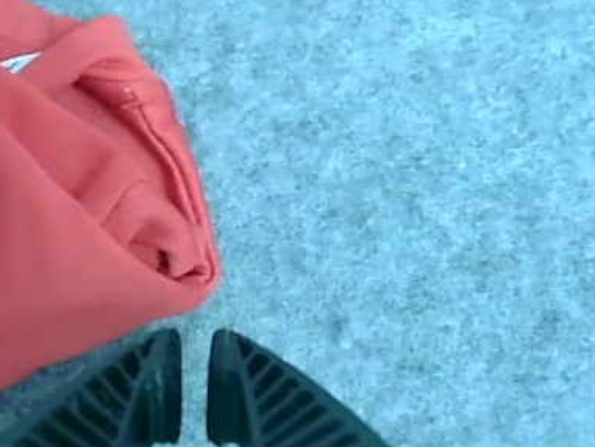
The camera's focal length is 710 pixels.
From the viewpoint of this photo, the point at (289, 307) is 7 inches away.
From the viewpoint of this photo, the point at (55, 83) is 6 inches away.
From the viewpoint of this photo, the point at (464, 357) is 6 inches away.
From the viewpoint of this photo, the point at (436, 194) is 7 inches away.
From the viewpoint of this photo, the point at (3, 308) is 6 inches away.
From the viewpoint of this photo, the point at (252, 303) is 7 inches away.
